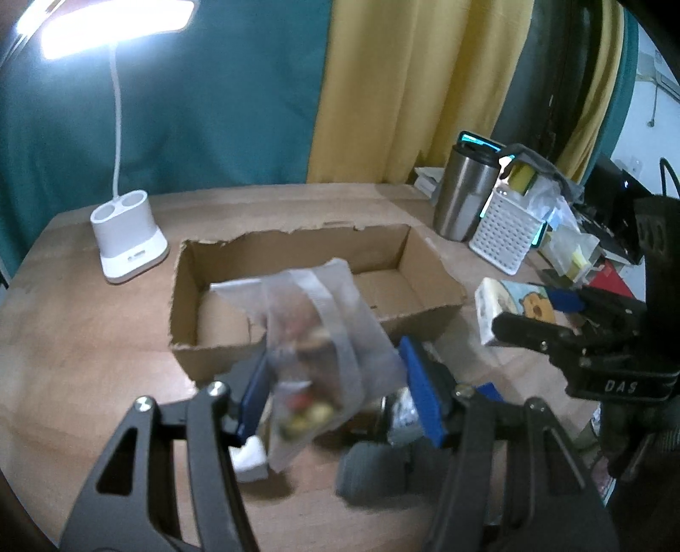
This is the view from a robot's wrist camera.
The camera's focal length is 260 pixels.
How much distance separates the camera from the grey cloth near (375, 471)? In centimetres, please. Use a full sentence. In camera coordinates, the grey cloth near (375, 471) has a depth of 13.9 centimetres.
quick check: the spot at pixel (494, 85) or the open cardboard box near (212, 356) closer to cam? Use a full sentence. Looking at the spot at pixel (494, 85) and the open cardboard box near (212, 356), the camera sits closer to the open cardboard box near (212, 356).
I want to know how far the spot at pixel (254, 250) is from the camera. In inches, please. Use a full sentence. The estimated depth of the spot at pixel (254, 250) from the camera is 9.9 inches.
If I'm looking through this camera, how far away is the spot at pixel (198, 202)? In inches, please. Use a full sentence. Relative to the camera, the spot at pixel (198, 202) sits at a depth of 15.5 inches.
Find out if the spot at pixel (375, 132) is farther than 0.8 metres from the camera no
